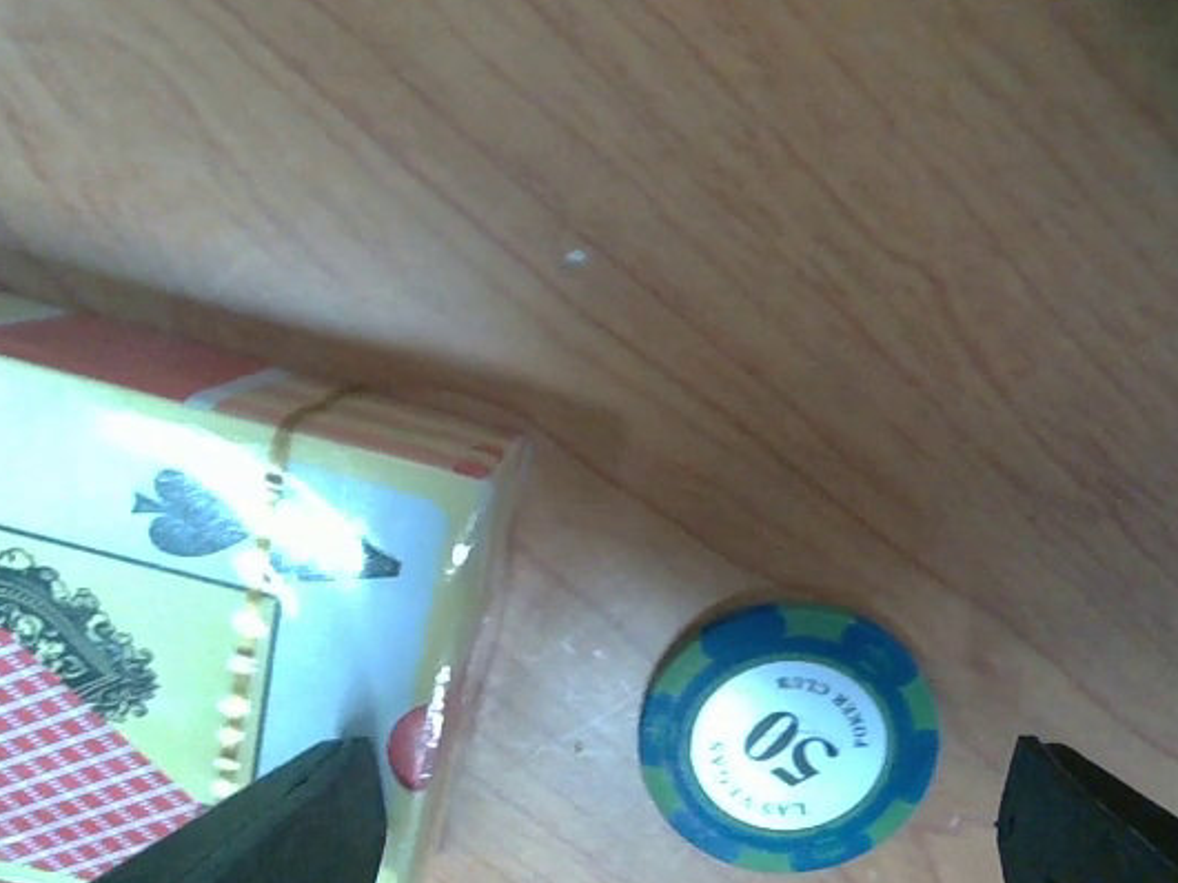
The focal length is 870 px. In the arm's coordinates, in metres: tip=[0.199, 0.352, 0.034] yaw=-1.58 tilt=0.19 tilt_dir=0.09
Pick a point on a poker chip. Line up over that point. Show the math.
Poker chip: at (786, 713)
Going straight down, the gripper lands at: (695, 702)
Gap right in the picture ≈ 0.012 m
Gap up in the picture ≈ -0.002 m
Picture right, in the arm's axes = (cos(yaw), sin(yaw)) = (cos(-1.58), sin(-1.58)) = (-0.009, -1.000)
Picture up, in the arm's axes = (-sin(yaw), cos(yaw)) = (1.000, -0.009)
Move = gap right × picture right + gap up × picture up = 0.012 × (-0.009, -1.000) + (-0.002) × (1.000, -0.009) = (-0.002, -0.012) m
Target = tip + move = (0.199, 0.352) + (-0.002, -0.012) = (0.197, 0.340) m
Length of the move = √((-0.002)² + (-0.012)²) = 0.012 m
Already lined up (within 0.02 m)? 0.012 < 0.02, so yes
